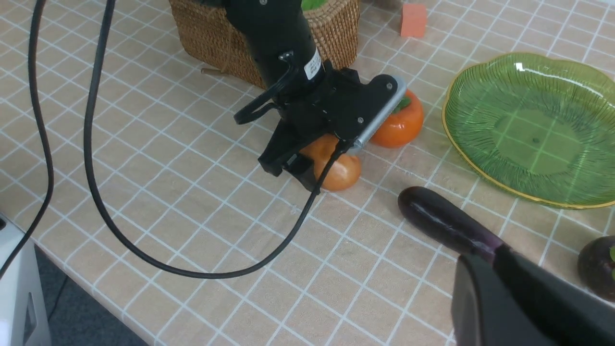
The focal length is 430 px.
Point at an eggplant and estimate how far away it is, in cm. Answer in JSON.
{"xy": [434, 215], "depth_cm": 46.6}
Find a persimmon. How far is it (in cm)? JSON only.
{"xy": [398, 131], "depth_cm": 52.2}
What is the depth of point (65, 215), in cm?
51.7
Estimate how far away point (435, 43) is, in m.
0.683
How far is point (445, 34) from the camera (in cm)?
69.5
